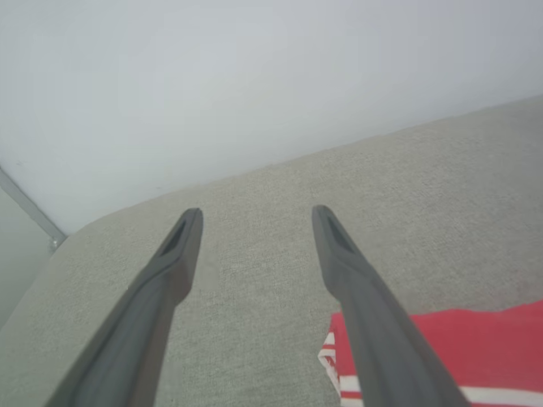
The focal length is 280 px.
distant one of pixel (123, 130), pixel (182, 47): Pixel (123, 130)
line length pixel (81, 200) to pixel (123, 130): 22.6 cm
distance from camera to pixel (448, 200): 28.0 cm
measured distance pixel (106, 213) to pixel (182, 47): 43.6 cm
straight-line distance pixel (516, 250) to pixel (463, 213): 5.3 cm
